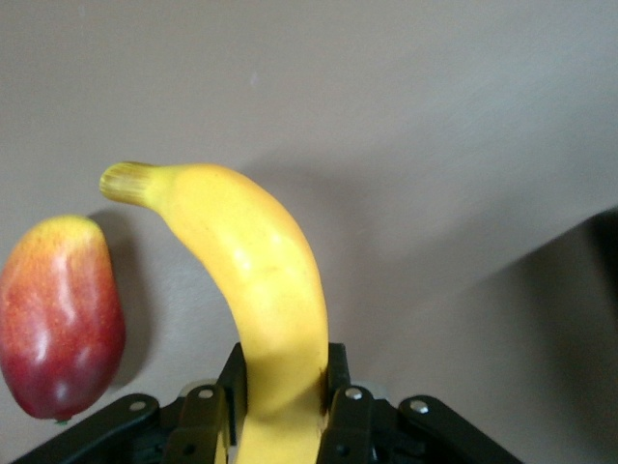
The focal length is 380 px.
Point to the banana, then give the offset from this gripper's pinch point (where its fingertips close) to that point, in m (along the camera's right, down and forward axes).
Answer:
(256, 280), offset (-0.009, -0.047, -0.037)

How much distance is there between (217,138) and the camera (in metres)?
0.25

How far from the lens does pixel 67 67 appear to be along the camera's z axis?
0.834 ft

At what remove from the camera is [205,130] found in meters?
0.25

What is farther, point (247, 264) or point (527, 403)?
point (527, 403)

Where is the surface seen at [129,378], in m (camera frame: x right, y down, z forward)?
(-0.126, 0.098, 0.257)

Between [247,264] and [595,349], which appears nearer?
[247,264]

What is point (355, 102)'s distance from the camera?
0.25 meters

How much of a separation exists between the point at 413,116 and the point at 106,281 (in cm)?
22.1

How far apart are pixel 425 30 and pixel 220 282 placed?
216 millimetres

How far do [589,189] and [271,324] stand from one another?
23.4cm

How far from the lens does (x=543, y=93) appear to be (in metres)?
0.24

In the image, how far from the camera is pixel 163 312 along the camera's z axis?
0.26 meters

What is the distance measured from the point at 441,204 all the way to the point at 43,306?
24.4 cm

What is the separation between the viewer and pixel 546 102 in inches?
9.54

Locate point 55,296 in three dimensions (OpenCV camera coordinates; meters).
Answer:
(-0.143, 0.033, 0.206)

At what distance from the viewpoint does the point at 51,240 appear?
213 millimetres
